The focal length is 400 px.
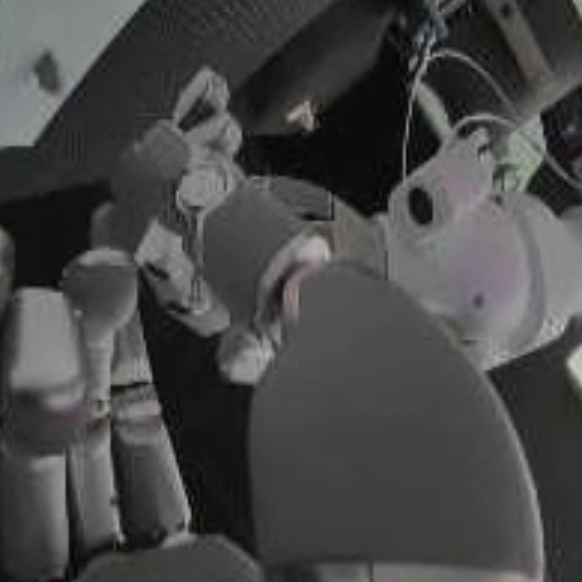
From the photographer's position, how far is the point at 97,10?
24.0cm

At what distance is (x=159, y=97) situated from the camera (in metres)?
0.47

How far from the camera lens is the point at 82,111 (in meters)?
0.35

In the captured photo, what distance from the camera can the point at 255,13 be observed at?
459 millimetres

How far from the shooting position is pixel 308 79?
1365 millimetres

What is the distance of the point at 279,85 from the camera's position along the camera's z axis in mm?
1325

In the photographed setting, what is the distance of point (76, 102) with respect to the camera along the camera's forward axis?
0.33 meters
